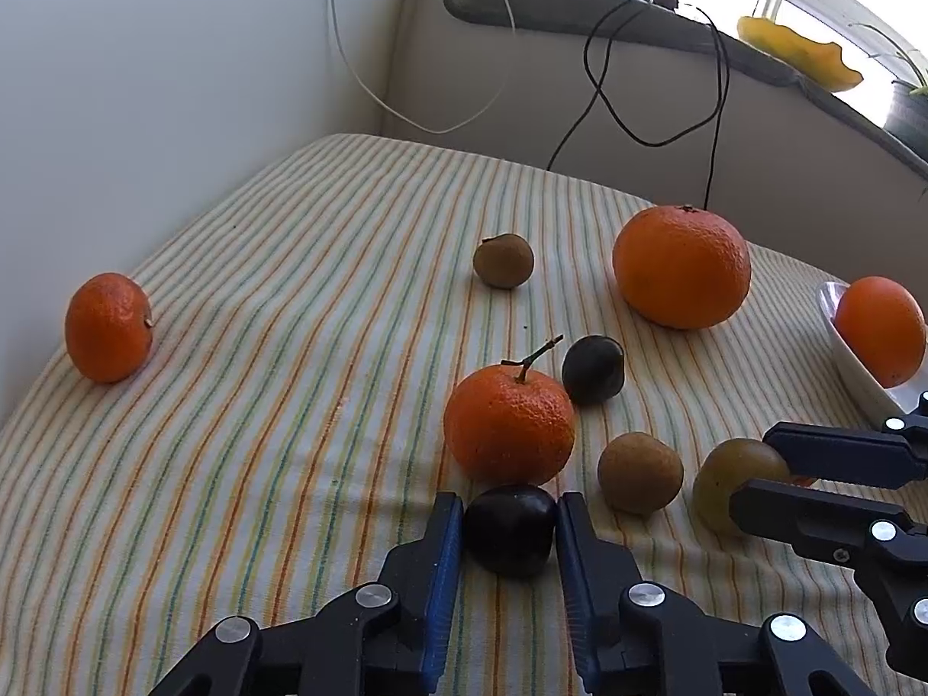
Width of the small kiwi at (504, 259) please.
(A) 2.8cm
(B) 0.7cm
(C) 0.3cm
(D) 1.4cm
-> A
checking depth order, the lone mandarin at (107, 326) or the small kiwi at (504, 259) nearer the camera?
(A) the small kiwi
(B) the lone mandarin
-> B
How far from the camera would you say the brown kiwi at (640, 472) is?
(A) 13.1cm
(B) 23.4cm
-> A
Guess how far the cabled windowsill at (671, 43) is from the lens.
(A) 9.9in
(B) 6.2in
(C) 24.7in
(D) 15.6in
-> D
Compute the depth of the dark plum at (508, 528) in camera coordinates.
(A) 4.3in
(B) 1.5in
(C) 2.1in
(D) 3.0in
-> A
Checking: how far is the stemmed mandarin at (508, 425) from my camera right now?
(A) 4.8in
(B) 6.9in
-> A
